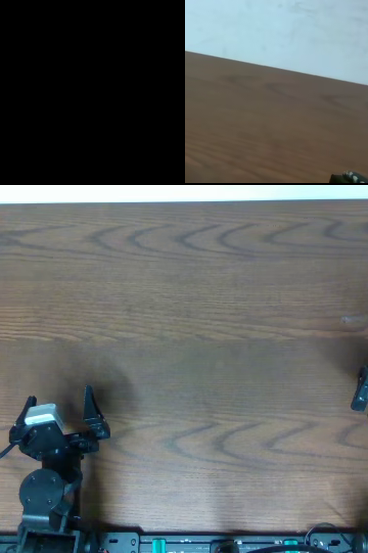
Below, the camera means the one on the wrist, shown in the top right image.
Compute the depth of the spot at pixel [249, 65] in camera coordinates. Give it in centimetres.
I'd say 61.3 cm.
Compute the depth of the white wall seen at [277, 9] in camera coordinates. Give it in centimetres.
I'd say 56.8 cm.
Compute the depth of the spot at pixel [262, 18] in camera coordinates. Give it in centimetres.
I'd say 57.5 cm.
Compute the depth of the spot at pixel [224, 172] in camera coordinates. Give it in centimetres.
I'd say 31.6 cm.
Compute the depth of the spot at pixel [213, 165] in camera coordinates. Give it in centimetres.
I'd say 32.0 cm.
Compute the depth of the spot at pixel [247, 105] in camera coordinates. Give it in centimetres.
I'd say 46.1 cm.
